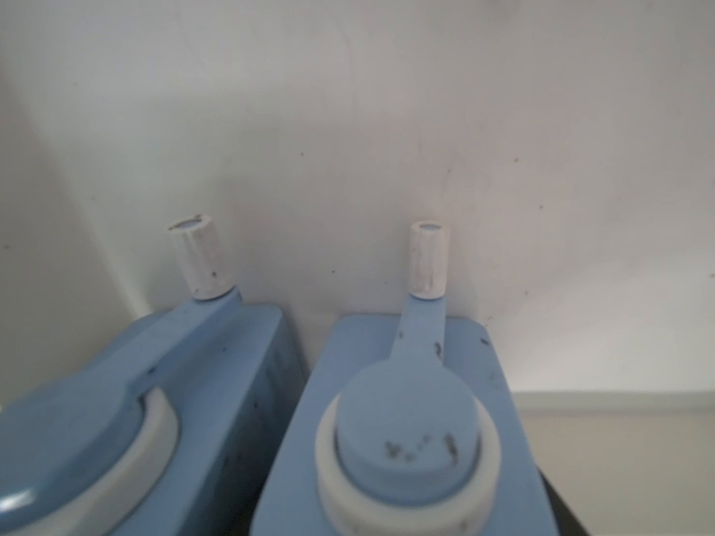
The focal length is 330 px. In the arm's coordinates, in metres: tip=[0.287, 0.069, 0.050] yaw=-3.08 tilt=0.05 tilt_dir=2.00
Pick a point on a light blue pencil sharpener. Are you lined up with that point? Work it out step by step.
Light blue pencil sharpener: at (105, 479)
Spot straight below the gripper: (400, 365)
Error right in the image ≈ -0.053 m
Error up in the image ≈ 0.033 m (measured in the arm's xy plane; from this camera angle, the point appears below the landing spot)
Image right, in the arm's axes = (cos(yaw), sin(yaw)) = (cos(-3.08), sin(-3.08)) = (-0.998, -0.062)
Image up, in the arm's axes = (-sin(yaw), cos(yaw)) = (0.062, -0.998)
Move = error right × image right + error up × image up = -0.053 × (-0.998, -0.062) + 0.033 × (0.062, -0.998) = (0.055, -0.030) m
Target = tip + move = (0.287, 0.069) + (0.055, -0.030) = (0.342, 0.039) m
Distance to move = √(0.055² + (-0.030)²) = 0.063 m
Lined up (within 0.02 m)? 0.063 ≥ 0.02, so no
